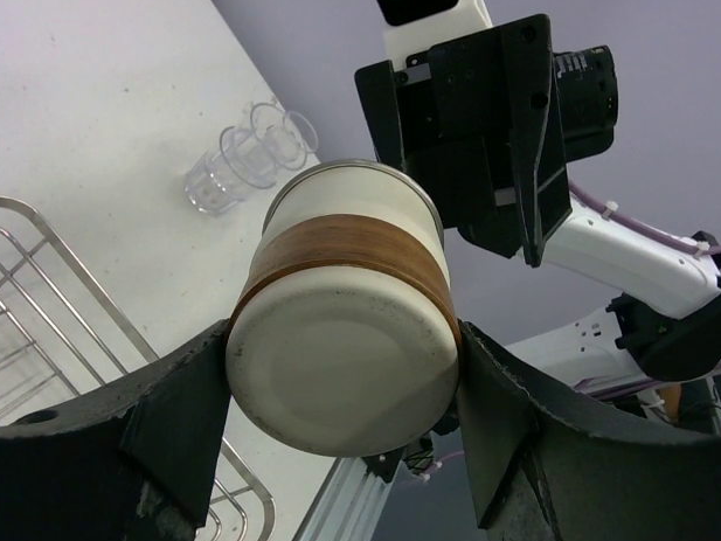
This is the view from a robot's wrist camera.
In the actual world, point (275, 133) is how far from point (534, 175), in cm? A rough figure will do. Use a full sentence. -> The distance from point (275, 133) to point (534, 175) is 39 centimetres.
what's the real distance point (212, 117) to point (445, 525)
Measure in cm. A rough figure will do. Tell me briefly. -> Straight-line distance, point (212, 117) to point (445, 525): 69 centimetres.
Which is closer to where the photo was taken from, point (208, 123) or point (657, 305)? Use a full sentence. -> Point (208, 123) and point (657, 305) differ in depth, and the closer of them is point (657, 305).
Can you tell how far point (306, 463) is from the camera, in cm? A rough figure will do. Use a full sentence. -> Along the camera's viewing axis, point (306, 463) is 53 centimetres out.
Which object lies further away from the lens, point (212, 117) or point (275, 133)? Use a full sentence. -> In terms of distance to the camera, between point (212, 117) and point (275, 133) the larger belongs to point (212, 117).
